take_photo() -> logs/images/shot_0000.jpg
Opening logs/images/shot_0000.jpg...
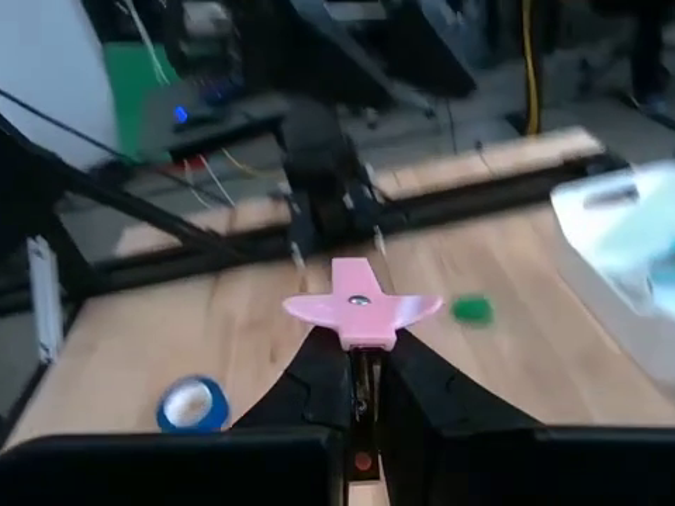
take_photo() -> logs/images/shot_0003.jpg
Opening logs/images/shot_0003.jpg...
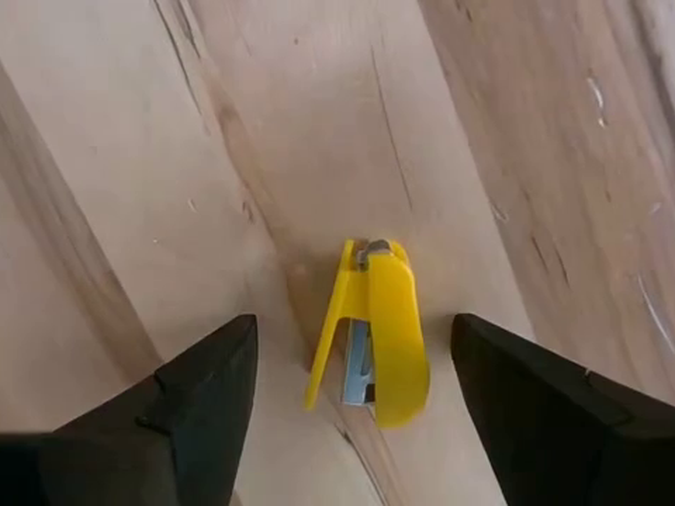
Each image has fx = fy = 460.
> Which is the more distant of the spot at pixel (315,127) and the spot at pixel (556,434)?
The spot at pixel (315,127).
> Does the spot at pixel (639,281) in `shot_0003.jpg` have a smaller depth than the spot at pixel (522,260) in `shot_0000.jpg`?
Yes.
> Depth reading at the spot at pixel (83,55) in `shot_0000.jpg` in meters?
3.200 m.
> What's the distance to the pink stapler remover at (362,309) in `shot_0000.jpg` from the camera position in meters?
0.095 m.
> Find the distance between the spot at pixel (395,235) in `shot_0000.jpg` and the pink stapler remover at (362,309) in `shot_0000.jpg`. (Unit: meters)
0.521 m.
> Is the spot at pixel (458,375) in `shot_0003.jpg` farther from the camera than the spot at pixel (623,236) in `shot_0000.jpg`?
No.
